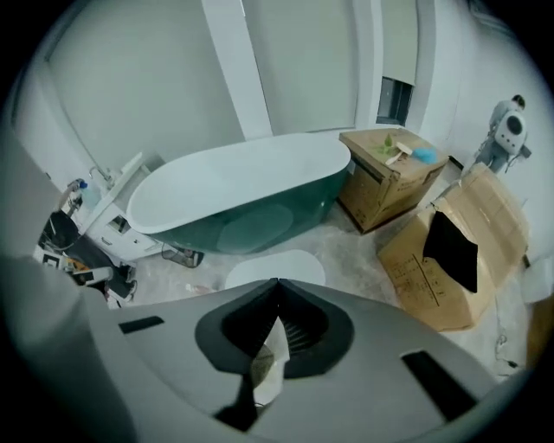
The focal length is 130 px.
Can you estimate how far the point at 243,186 is from point 357,149? Tell me briefly.
Somewhere around 88.1 cm.

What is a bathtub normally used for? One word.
Bathing

Depth reading at point 178,180? Tell me briefly.
Roughly 83.0 cm.

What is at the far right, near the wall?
It is a white robot with a round black panel.

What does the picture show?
A fisheye view from a gripper shows a room with a green and white bathtub, cardboard boxes, a cluttered white cabinet and a white robot.

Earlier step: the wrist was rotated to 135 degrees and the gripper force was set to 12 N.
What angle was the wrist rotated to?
135 degrees

